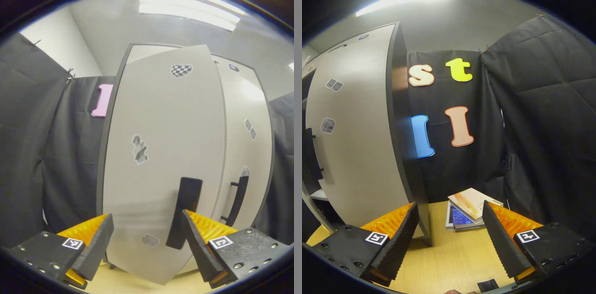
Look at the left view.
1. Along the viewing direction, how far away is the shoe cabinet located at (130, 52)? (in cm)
36.2 cm
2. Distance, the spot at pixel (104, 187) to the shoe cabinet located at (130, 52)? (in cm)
52.0 cm
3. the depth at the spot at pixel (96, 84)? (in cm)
94.5 cm
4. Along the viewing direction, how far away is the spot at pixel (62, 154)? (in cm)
83.7 cm
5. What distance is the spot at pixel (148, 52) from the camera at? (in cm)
35.5 cm
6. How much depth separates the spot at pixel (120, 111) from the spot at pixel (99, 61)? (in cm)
153.2 cm
